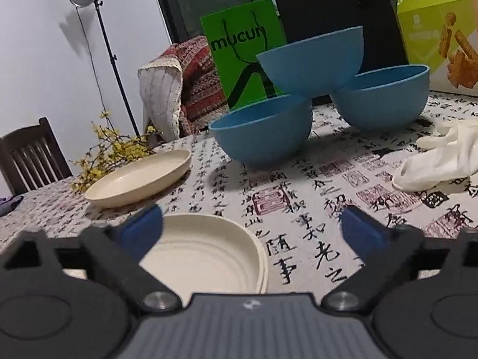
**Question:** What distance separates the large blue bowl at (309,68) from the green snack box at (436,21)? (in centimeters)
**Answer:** approx 28.7cm

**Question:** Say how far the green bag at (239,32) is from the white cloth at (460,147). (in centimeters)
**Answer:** My estimate is 56.0cm.

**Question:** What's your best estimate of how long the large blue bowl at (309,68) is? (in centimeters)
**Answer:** I'd say 12.7cm.

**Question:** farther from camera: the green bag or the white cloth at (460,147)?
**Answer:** the green bag

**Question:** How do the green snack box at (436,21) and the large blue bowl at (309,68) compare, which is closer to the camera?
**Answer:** The large blue bowl is closer.

